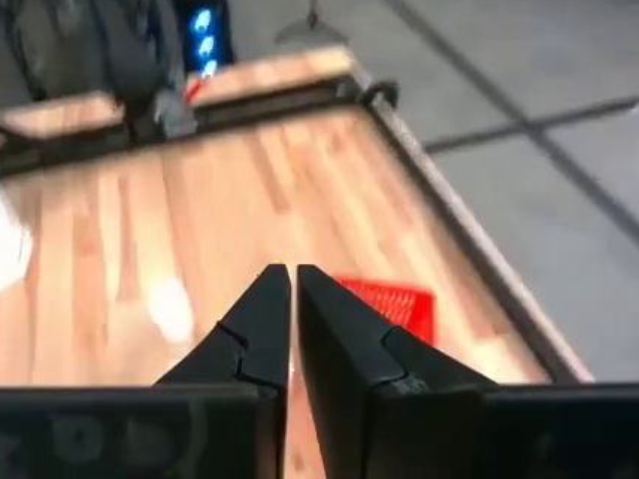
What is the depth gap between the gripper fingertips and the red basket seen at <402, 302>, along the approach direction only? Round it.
36 cm

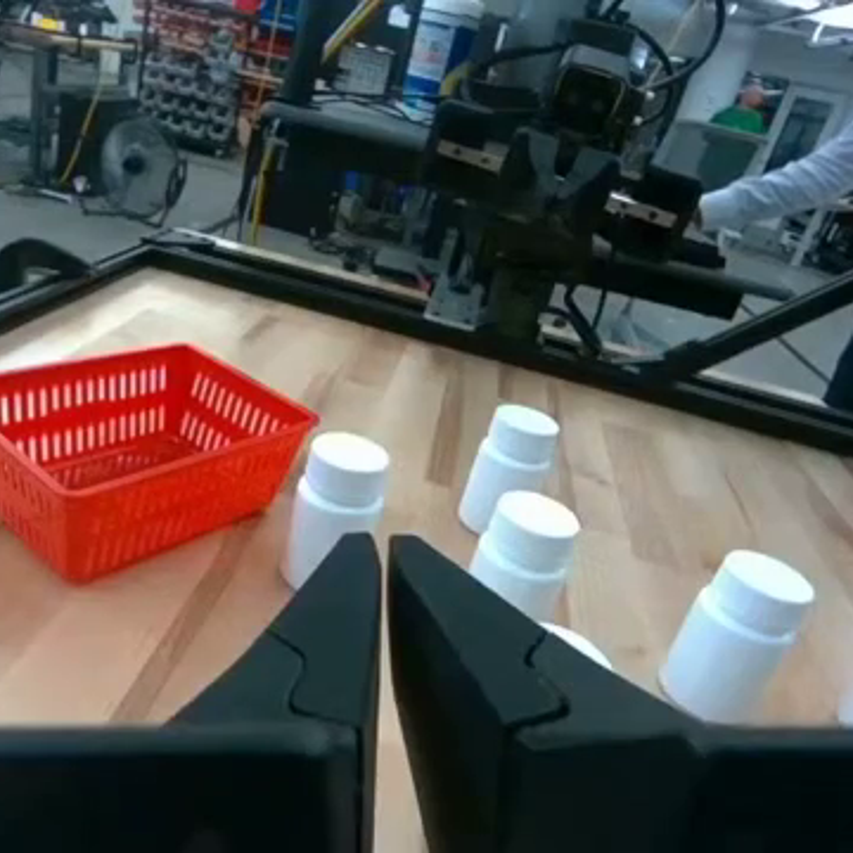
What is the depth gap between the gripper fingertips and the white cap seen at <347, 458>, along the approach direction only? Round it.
23 cm

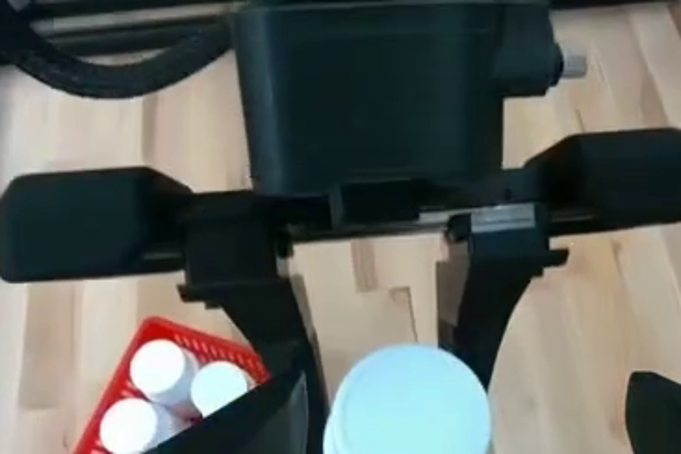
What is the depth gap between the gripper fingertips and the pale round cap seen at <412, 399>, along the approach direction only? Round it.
2 cm

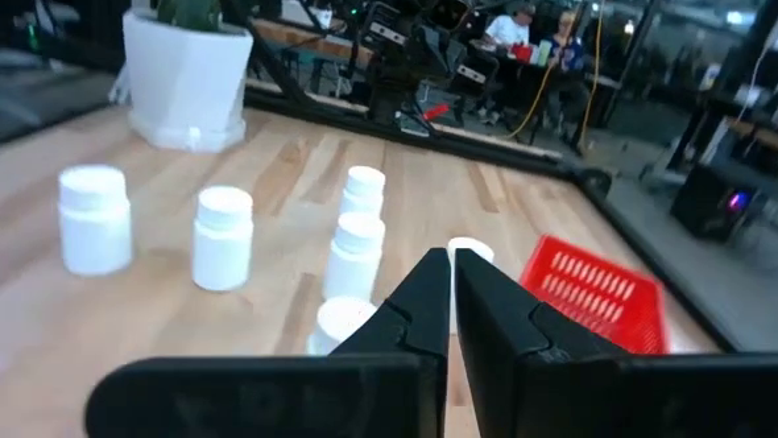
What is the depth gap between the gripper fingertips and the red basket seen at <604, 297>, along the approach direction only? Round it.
25 cm

